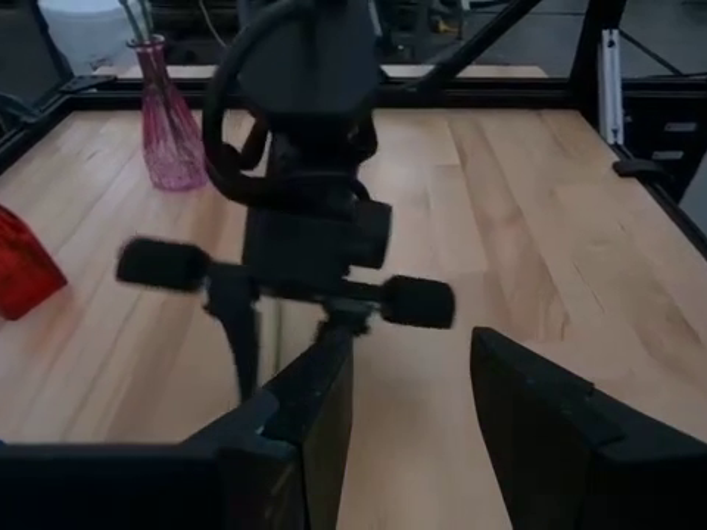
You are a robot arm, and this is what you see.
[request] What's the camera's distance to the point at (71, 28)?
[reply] Estimated at 214 cm.
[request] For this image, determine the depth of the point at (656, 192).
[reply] Looks like 51 cm.
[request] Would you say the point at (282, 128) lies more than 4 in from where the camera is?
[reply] Yes.
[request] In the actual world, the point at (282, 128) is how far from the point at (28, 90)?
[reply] About 343 cm.
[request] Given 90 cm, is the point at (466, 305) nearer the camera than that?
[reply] Yes.
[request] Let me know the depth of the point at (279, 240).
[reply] Its depth is about 22 cm.
